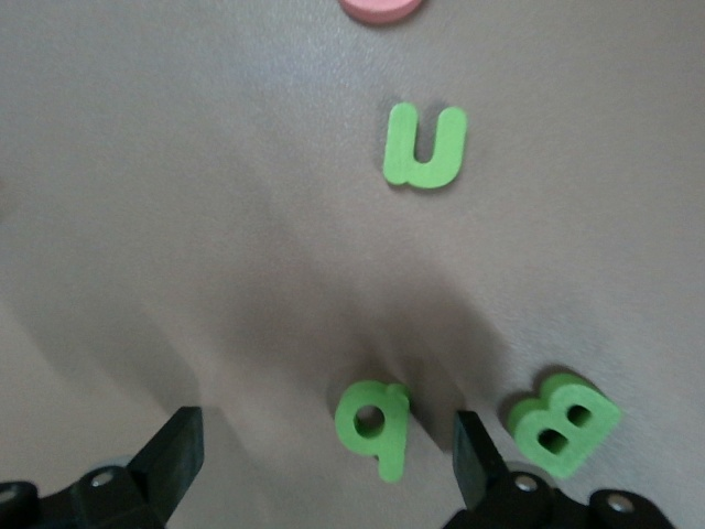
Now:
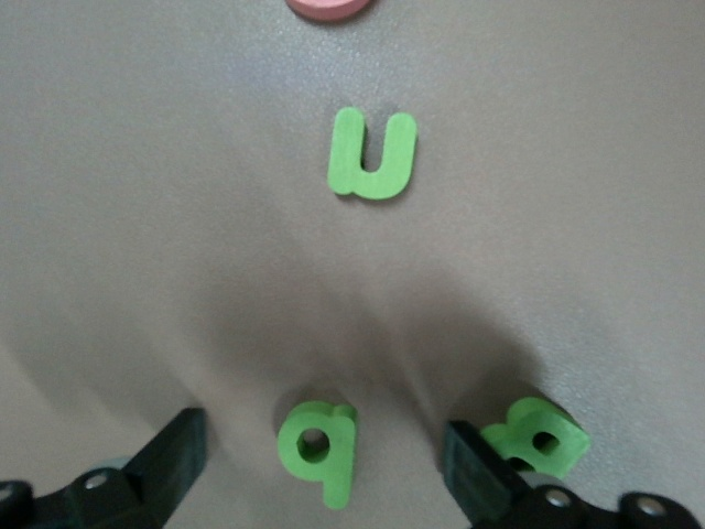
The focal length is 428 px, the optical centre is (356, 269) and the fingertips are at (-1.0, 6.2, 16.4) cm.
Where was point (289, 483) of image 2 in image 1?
[344, 458]
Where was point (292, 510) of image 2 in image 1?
[347, 485]
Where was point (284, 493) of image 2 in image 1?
[339, 468]
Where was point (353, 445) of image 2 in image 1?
[407, 421]
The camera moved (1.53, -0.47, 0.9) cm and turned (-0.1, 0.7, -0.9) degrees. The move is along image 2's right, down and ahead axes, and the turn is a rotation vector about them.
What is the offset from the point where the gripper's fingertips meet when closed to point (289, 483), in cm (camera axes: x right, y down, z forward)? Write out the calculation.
In image 1: (344, 458)
Lens distortion: small
Without the rotation = (344, 458) rotated by (0.1, -0.7, 0.9) degrees = (336, 457)
Shift in x = 336 - 289 = 47 px
Pixels from centre = 336 - 356 = -20 px
Depth = (focal length * move right - pixels from centre * move ahead) / shift = (428 * 1.53 - (-20) * 0.9) / 47 = (654.84 - (-18)) / 47 = 672.84 / 47 = 14.3 cm
Right of the camera = (x - centre x) * depth / focal length = (289 - 356) * 14.3 / 428 = -2.2 cm
Down from the camera = (y - centre y) * depth / focal length = (483 - 269) * 14.3 / 428 = 7.2 cm
Offset = (right, down, depth) - fingertips = (-2.2, 7.2, 14.3) - (-1.0, 6.2, 16.4) = (-1.2, 1.0, -2.1) cm
Between the fingers? yes
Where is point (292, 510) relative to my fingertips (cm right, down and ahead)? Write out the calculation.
In image 1: (347, 485)
Lens distortion: small
Without the rotation = (347, 485) rotated by (0.1, -0.7, 0.9) degrees = (338, 484)
Shift in x = 338 - 292 = 46 px
Pixels from centre = 338 - 356 = -18 px
Depth = (focal length * move right - pixels from centre * move ahead) / shift = (428 * 1.53 - (-18) * 0.9) / 46 = (654.84 - (-16.2)) / 46 = 671.04 / 46 = 14.6 cm
Right of the camera = (x - centre x) * depth / focal length = (292 - 356) * 14.6 / 428 = -2.2 cm
Down from the camera = (y - centre y) * depth / focal length = (510 - 269) * 14.6 / 428 = 8.2 cm
Offset = (right, down, depth) - fingertips = (-2.2, 8.2, 14.6) - (-1.0, 6.2, 16.4) = (-1.2, 2.0, -1.8) cm
Between the fingers? no
